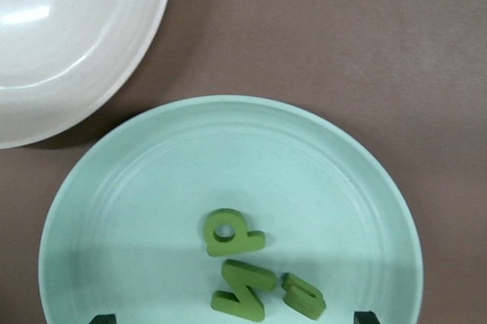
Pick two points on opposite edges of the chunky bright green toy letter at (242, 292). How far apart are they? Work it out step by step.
Actual size: about 3.0 cm
Edge pixels: (236, 314), (252, 265)
Apparent size = sqrt((252 - 236)^2 + (314 - 265)^2) = 52 px
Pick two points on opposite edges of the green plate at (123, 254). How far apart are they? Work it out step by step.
Actual size: about 19.5 cm
Edge pixels: (40, 257), (420, 257)
Apparent size = 420 - 40 = 380 px
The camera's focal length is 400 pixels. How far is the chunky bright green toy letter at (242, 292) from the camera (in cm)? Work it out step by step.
Depth = focal length * actual size / apparent size = 400 * 3.0 / 52 = 23.1 cm
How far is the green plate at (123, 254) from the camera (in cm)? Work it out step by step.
Depth = focal length * actual size / apparent size = 400 * 19.5 / 380 = 20.5 cm
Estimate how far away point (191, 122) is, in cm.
20.4
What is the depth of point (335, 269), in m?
0.229
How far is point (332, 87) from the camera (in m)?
0.215
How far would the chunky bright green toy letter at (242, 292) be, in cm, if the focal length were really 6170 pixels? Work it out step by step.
Depth = focal length * actual size / apparent size = 6170 * 3.0 / 52 = 356.0 cm
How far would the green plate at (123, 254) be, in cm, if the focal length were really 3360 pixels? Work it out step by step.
Depth = focal length * actual size / apparent size = 3360 * 19.5 / 380 = 172.4 cm
